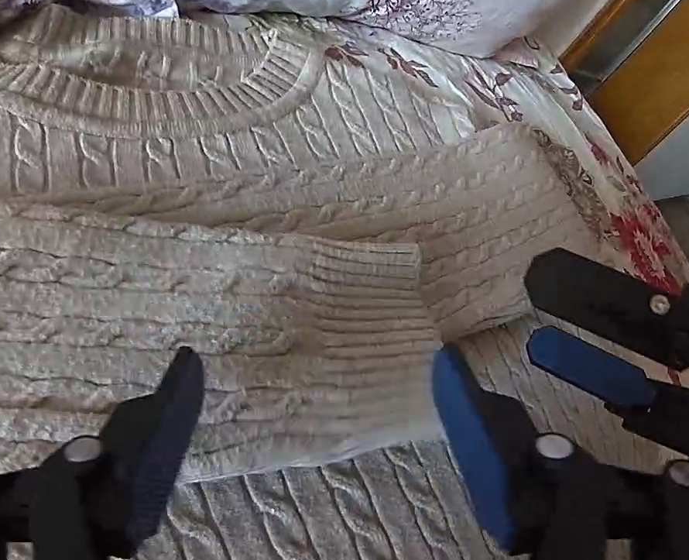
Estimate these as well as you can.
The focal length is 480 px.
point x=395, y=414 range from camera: 172 mm.
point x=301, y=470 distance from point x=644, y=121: 1540 mm.
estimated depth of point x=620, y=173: 460 mm.
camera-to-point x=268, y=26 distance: 269 mm.
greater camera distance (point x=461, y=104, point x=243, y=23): Point x=461, y=104.
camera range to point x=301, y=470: 151 mm.
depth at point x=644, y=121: 1222 mm.
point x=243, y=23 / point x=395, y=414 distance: 238 mm.
